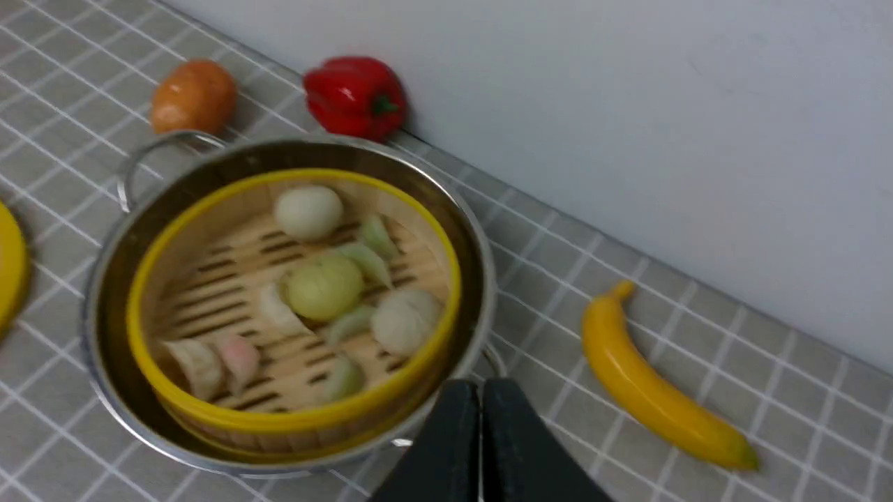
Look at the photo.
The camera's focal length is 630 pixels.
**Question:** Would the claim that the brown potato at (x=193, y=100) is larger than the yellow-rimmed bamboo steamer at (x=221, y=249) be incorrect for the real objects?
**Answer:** Yes.

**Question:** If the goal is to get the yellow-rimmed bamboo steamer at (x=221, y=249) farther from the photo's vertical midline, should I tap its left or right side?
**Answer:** Right.

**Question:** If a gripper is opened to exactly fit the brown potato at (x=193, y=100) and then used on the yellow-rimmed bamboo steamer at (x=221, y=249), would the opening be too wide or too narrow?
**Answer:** Too narrow.

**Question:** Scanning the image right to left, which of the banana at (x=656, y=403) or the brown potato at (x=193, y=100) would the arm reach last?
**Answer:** The brown potato.

